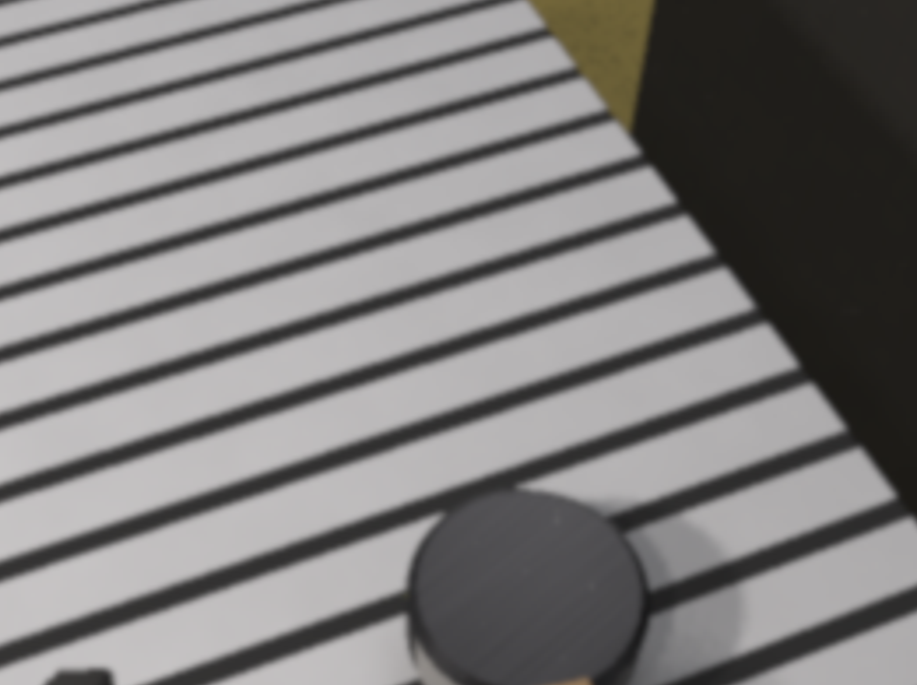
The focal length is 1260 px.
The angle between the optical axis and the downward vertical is 39 degrees.
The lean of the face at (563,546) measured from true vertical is 90 degrees.
